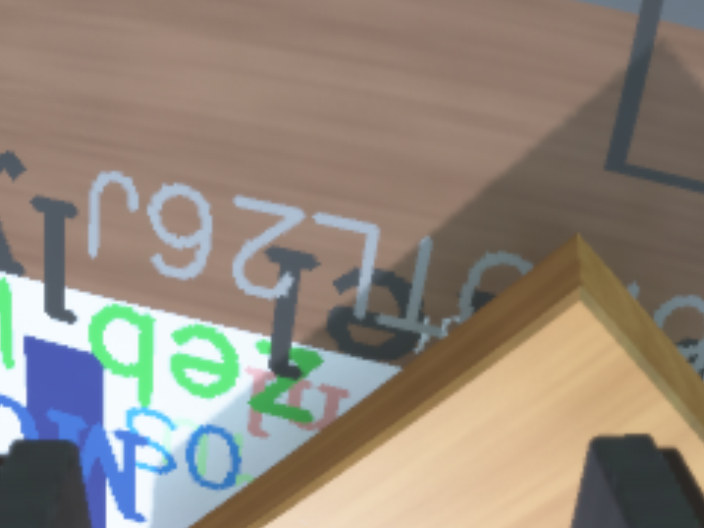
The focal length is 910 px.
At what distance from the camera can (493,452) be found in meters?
0.14

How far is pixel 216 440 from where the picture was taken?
0.593 feet

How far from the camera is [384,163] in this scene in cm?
15.0

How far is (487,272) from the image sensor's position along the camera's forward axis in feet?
0.51

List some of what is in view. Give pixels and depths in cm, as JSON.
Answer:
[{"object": "block", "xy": [422, 502], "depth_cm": 14.7}]

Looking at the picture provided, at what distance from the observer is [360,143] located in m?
0.15
